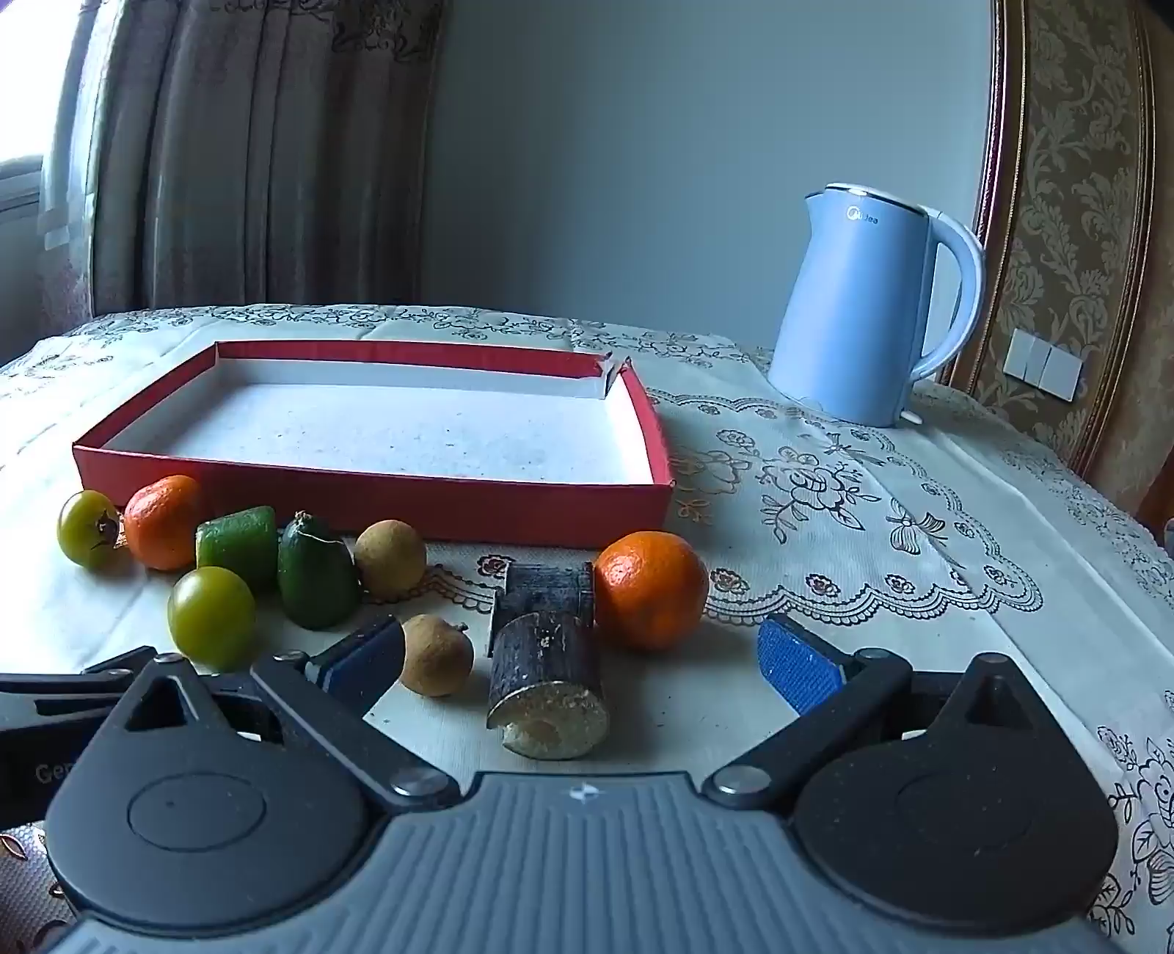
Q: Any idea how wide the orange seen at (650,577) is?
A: 3.9 cm
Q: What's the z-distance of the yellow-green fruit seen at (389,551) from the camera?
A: 19.7 cm
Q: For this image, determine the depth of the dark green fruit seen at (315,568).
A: 17.7 cm
